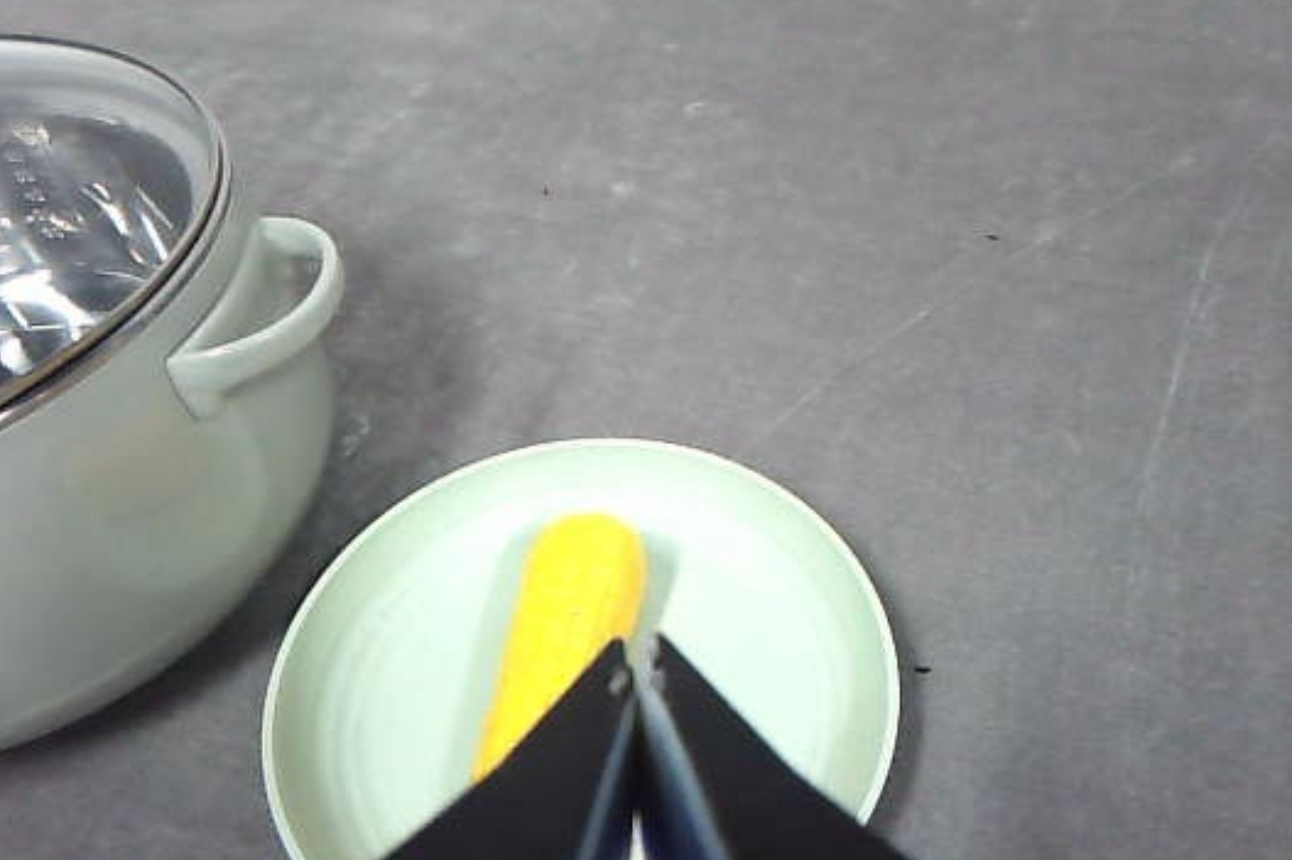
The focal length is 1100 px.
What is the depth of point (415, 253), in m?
0.54
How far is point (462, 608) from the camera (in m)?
0.39
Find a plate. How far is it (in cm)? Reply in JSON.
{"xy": [403, 652], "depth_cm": 38.2}
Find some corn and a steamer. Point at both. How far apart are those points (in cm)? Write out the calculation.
Corn: pixel (552, 630), depth: about 34.3 cm
Steamer: pixel (35, 459), depth: about 29.3 cm
Difference across the image: about 14.3 cm
Depth difference = 34.3 - 29.3 = 5.0 cm
Distance = sqrt(difference across the image^2 + depth difference^2) = sqrt(14.3^2 + 5.0^2) = 15.1 cm
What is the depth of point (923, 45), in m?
0.65
